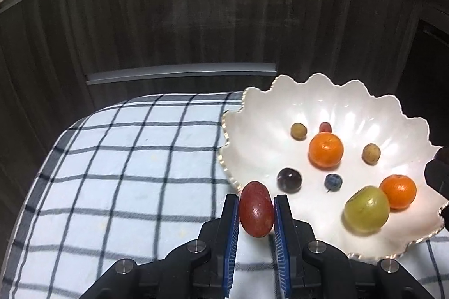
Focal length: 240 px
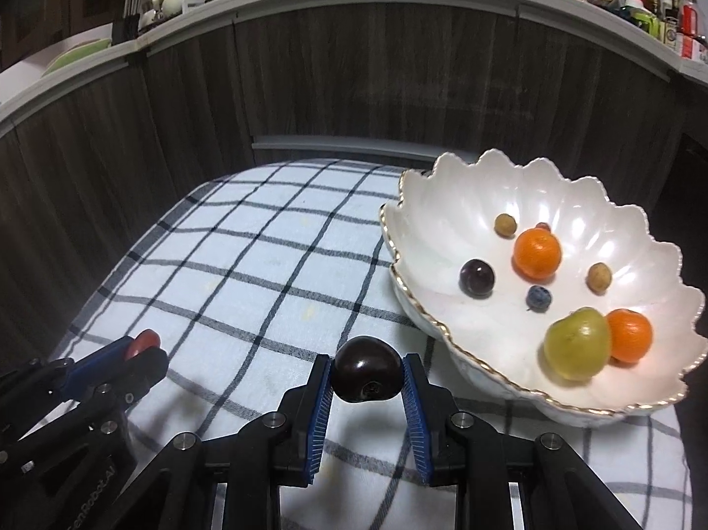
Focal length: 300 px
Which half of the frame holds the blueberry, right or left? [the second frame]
right
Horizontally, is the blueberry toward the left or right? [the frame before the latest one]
right
